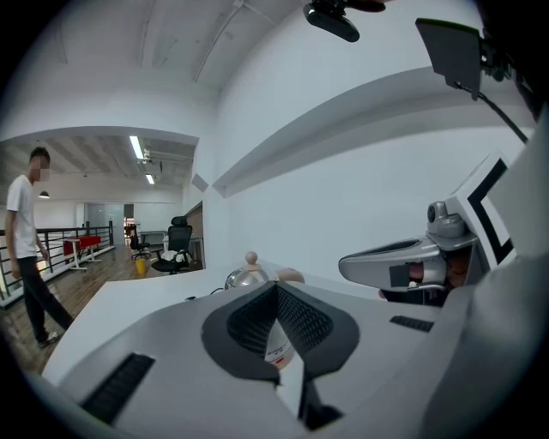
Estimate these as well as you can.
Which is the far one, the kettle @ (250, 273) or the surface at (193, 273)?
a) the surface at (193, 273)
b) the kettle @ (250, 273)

a)

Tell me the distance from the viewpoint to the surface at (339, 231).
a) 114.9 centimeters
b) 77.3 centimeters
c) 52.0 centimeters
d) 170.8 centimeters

c)

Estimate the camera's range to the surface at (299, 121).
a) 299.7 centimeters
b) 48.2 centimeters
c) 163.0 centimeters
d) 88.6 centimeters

b)

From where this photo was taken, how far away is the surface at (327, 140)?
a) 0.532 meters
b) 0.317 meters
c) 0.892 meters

a)

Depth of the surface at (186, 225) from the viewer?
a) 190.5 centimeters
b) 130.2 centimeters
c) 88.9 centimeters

a)

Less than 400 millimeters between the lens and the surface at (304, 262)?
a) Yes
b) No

b)

